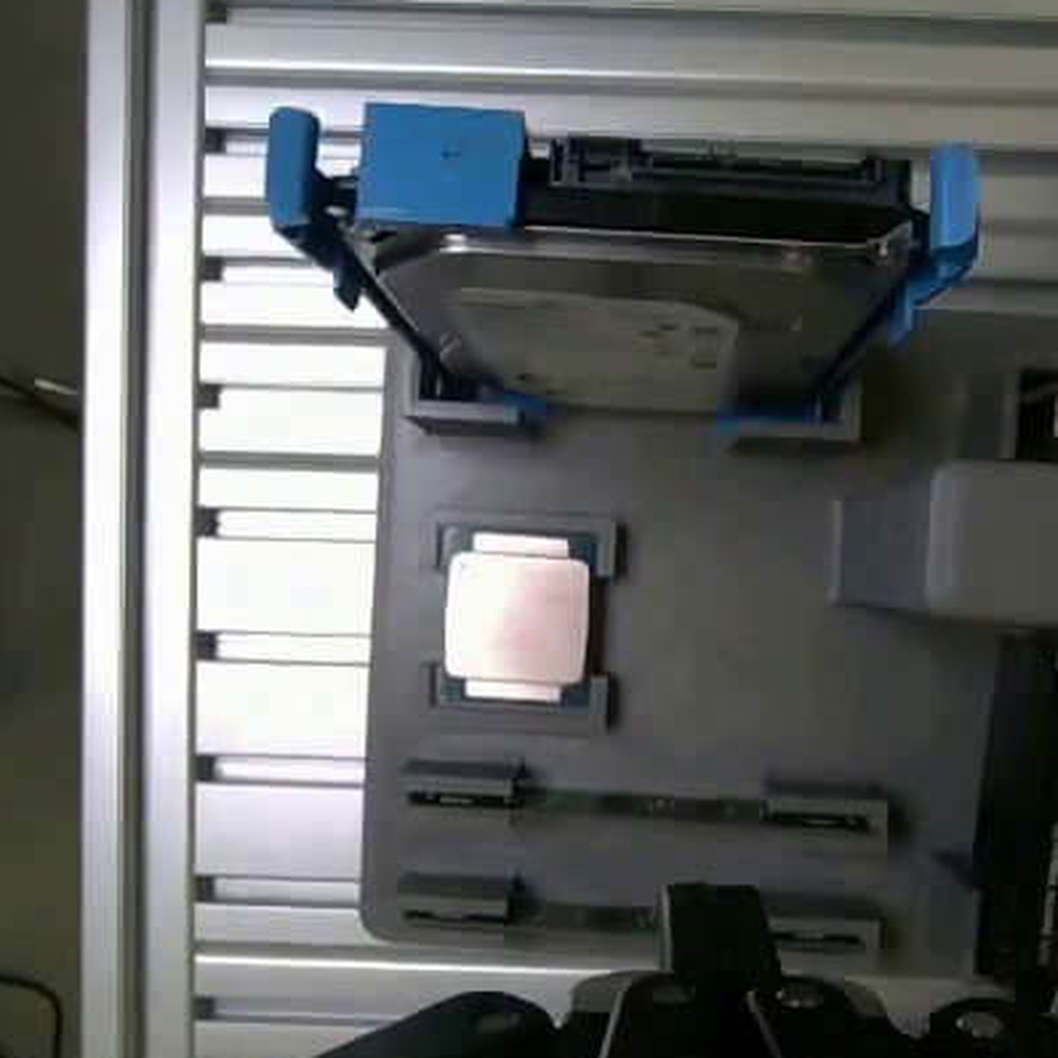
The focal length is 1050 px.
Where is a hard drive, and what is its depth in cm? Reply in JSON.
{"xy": [606, 273], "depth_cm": 18.7}
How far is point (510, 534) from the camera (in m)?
0.315
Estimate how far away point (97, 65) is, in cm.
33.2
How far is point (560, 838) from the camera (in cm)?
33.0
